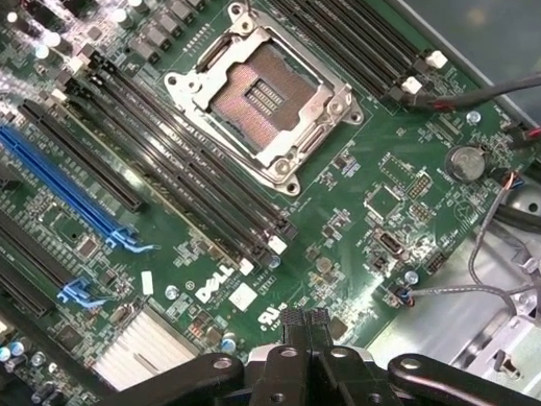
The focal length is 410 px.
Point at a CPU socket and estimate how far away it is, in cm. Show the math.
Location: (259, 93)
Edges: (208, 49), (318, 147)
Apparent span = √((318 − 208)² + (147 − 49)²) = 147 px
Physical span ≈ 8.5 cm
Depth = focal length × physical span ÷ apparent span = 410 × 8.5 ÷ 147 = 23.7 cm
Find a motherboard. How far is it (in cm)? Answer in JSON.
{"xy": [190, 158], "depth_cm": 23.9}
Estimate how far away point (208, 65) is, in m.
0.239
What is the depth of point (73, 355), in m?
0.241
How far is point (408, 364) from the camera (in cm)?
10.1
